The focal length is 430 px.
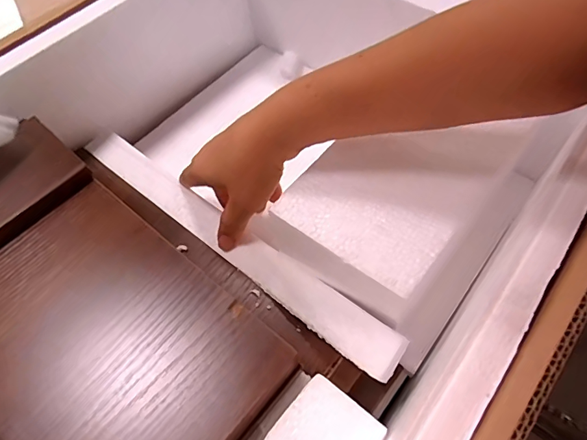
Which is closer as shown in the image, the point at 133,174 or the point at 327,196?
the point at 327,196

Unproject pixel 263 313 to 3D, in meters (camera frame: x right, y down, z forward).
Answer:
(-0.024, 0.073, 0.338)

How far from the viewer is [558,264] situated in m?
0.247

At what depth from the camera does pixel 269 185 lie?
0.320m

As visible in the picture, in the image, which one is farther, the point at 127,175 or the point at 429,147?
the point at 127,175

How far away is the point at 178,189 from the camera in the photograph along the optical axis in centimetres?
40.6

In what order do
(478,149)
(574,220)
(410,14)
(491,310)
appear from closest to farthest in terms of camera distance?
(491,310) → (574,220) → (478,149) → (410,14)

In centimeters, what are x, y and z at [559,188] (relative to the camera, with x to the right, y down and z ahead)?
(17.0, -2.0, 27.6)

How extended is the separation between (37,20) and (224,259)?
8.350 feet

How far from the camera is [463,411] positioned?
21.0cm

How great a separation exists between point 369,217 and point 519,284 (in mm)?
96

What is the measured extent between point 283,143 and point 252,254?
0.109 meters

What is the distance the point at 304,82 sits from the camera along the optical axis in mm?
278

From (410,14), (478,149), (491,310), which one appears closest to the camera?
(491,310)

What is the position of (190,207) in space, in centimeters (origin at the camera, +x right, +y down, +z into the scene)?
(-9.4, -1.2, 39.5)

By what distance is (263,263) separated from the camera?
353mm

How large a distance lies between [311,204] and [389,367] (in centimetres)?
11.9

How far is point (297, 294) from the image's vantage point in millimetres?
326

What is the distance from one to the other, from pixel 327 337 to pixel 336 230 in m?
0.078

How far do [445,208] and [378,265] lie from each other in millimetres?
66

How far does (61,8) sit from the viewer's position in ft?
7.905

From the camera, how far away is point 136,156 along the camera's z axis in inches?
17.01
